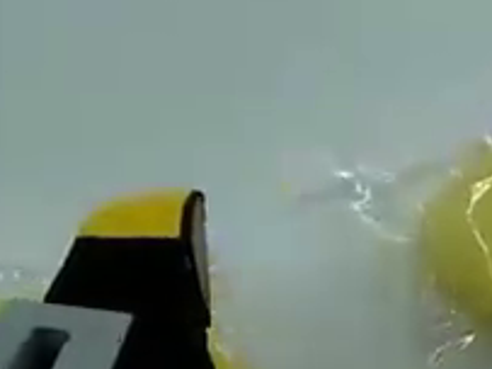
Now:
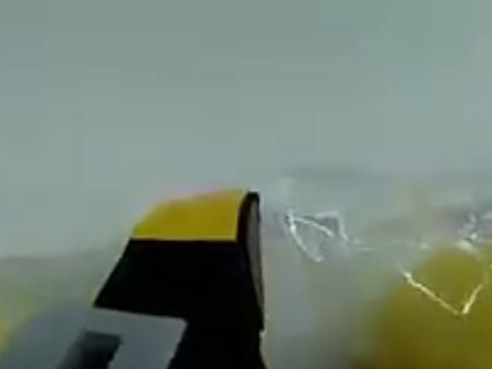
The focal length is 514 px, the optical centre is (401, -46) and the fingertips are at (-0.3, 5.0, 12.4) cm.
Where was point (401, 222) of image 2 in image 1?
[432, 159]
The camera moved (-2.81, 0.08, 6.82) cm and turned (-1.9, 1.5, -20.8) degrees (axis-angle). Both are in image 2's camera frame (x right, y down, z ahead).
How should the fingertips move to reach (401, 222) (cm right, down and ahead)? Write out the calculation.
In image 1: (432, 159)
Lens distortion: too large to triangulate
Estimated depth ≈ 16.3 cm
Right of the camera ≈ 0.0 cm
Down from the camera ≈ 9.4 cm
Offset = (right, down, depth) − fingertips = (0.0, 9.4, 16.3) − (-0.3, 5.0, 12.4) = (0.3, 4.4, 3.9) cm
Between the fingers? no
